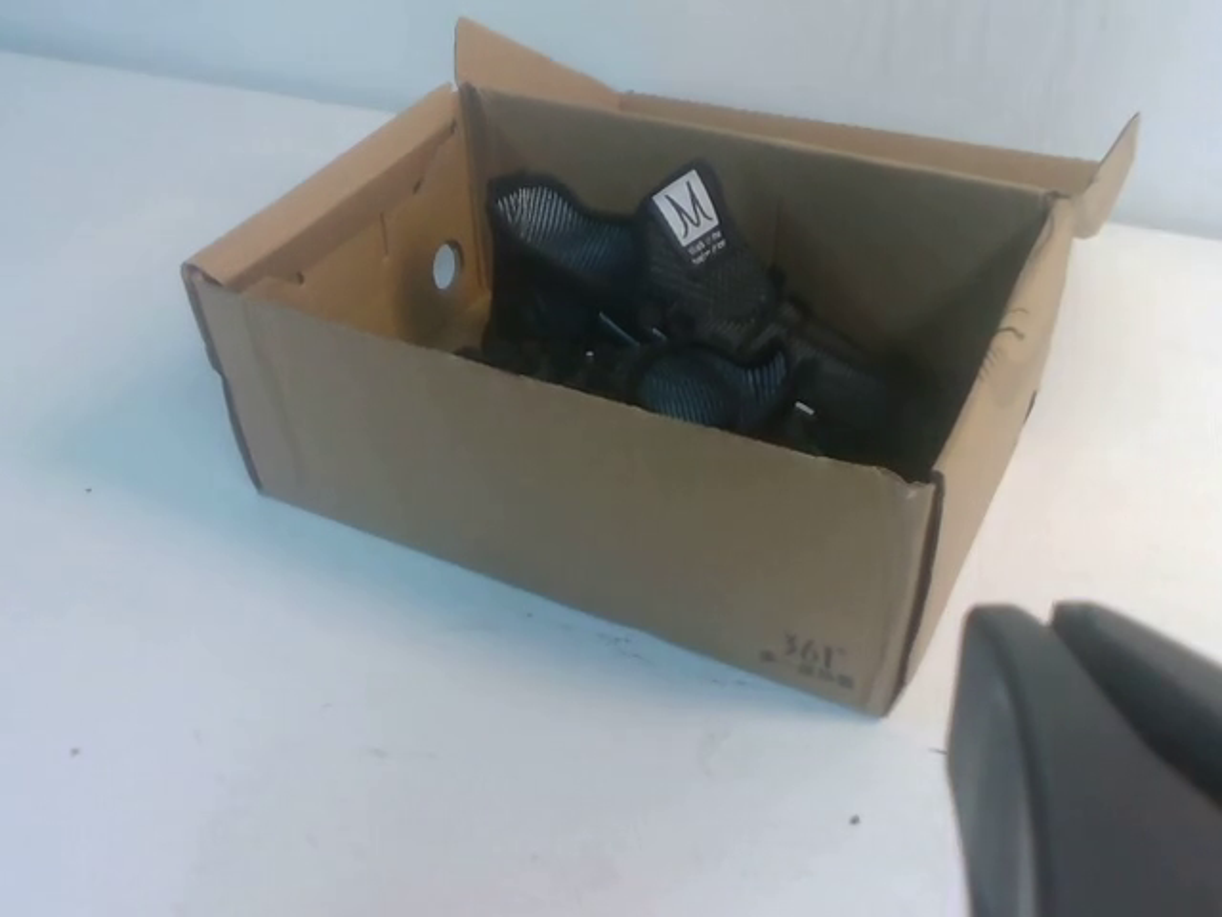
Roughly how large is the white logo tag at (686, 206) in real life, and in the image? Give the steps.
Actual size ~ 2.8 cm
Opposite edges: (672, 181), (703, 234)
Size in the image = sqrt((703 - 672)**2 + (234 - 181)**2) = 61 px
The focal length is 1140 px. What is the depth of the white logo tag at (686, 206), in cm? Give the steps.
Distance = focal length * actual size / size in the image = 1140 * 2.8 / 61 = 52.3 cm
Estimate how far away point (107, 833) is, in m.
0.42
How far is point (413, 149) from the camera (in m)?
0.58
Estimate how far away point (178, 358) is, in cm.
64.3
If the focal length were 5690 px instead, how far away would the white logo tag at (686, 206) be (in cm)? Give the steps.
Distance = focal length * actual size / size in the image = 5690 * 2.8 / 61 = 261.2 cm
